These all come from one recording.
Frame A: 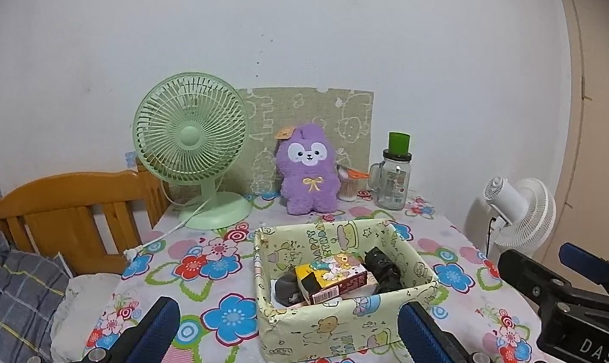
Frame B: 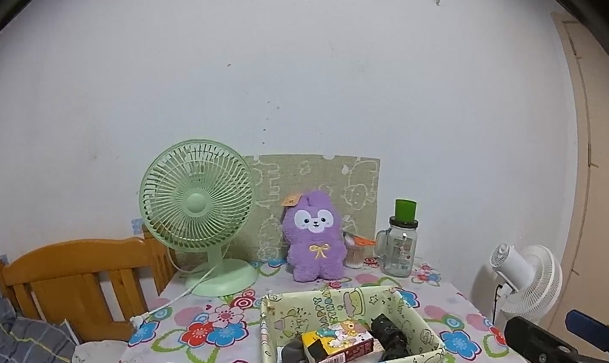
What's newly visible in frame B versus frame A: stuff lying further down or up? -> up
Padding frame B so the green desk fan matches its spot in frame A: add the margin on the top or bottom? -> bottom
